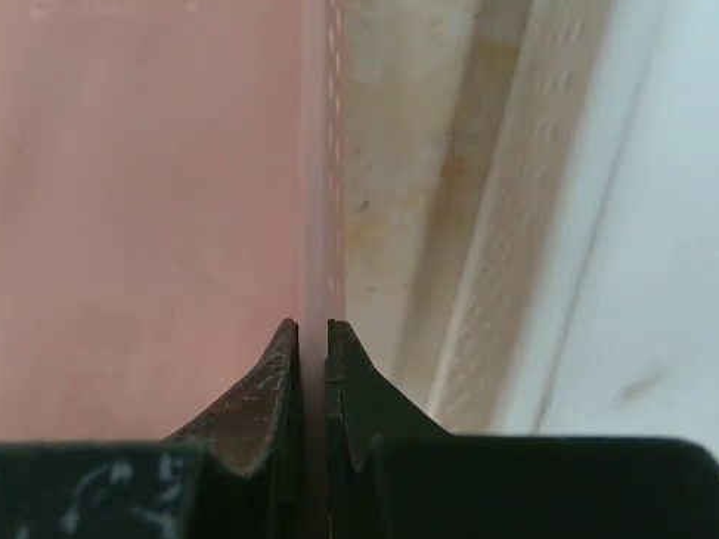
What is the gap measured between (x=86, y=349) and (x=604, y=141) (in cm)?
20.0

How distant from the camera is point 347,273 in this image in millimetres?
259

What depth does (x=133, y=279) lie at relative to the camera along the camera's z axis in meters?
0.22

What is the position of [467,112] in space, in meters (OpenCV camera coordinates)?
(0.044, -0.064, 0.236)

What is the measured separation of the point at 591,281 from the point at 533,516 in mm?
145

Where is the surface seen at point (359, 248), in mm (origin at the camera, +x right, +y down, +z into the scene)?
(0, -9, 256)

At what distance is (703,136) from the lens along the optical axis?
152mm

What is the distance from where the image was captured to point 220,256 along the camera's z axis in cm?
21.9

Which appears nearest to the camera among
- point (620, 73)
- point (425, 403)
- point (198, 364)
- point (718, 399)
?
point (620, 73)

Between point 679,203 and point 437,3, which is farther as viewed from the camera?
point 437,3

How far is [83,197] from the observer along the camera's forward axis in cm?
22.7

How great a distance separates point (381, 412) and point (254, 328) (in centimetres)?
13.6

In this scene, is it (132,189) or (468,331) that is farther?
(468,331)

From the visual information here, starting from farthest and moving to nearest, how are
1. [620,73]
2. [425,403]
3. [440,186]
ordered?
[425,403]
[440,186]
[620,73]

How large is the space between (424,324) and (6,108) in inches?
7.90

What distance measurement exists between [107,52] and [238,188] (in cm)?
7.9

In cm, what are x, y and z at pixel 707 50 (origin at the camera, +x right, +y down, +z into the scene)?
(8.8, -5.5, 14.7)

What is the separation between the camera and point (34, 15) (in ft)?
0.75

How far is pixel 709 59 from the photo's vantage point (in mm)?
147

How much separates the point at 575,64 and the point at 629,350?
8.5 cm

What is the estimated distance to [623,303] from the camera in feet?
0.55

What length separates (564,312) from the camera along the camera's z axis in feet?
0.55

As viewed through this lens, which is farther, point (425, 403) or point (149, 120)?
point (425, 403)
